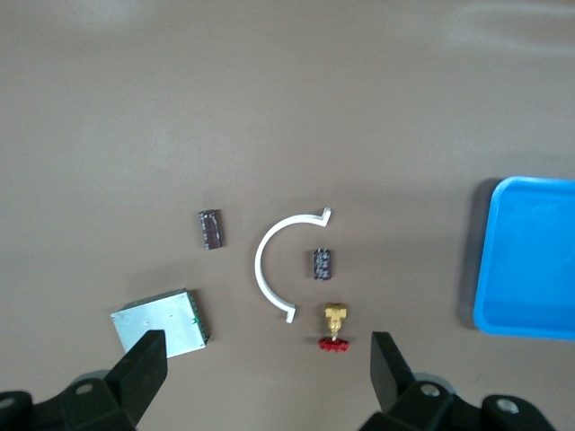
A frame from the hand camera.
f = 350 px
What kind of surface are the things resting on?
They are resting on a plain, smooth grey-beige surface.

I'd like the distance from the camera to the capacitor at 323,264.
around 56.1 centimeters

Give me the depth of the spot at 227,271.
around 59.2 centimeters

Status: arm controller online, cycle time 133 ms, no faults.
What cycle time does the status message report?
133 ms

Find the distance between the spot at 501,83 and the capacitor at 323,264.
around 41.0 centimeters

What's the z-distance of the spot at 519,50 from the camera?
around 55.0 centimeters

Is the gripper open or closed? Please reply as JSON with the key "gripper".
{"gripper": "open"}

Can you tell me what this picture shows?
Seen from above between two black gripper fingers, a plain surface holds a silver metal box, two small dark cylinders, a white curved piece, a brass valve with a red handle, and a blue tray at the right.

